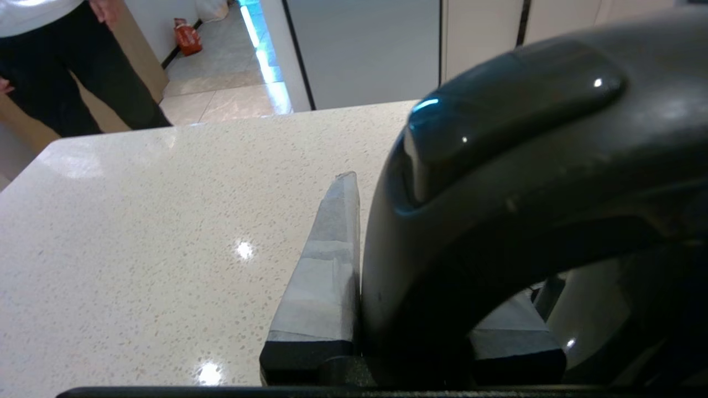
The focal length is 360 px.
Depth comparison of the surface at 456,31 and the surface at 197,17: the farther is the surface at 197,17.
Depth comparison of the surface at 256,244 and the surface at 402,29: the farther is the surface at 402,29.
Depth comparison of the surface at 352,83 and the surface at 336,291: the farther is the surface at 352,83.
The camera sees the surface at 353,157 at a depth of 0.45 metres.
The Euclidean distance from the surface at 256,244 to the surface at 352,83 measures 1.65 metres.
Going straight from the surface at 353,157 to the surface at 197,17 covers 4.15 metres.
